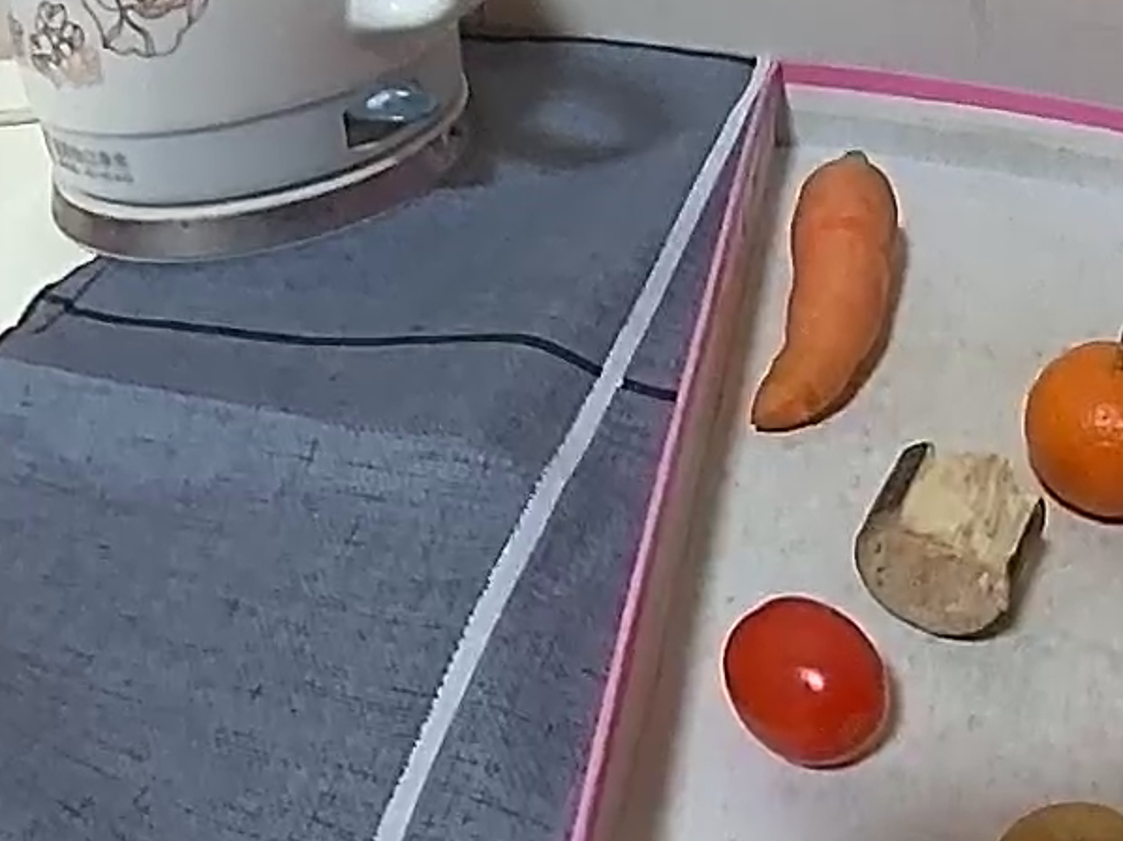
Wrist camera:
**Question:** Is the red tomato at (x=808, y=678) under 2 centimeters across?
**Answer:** No

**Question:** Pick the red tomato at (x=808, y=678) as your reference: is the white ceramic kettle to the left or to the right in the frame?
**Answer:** Left

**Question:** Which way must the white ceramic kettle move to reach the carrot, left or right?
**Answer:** Right

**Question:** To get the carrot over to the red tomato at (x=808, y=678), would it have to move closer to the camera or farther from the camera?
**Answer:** Closer

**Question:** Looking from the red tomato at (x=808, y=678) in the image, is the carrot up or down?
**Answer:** Up

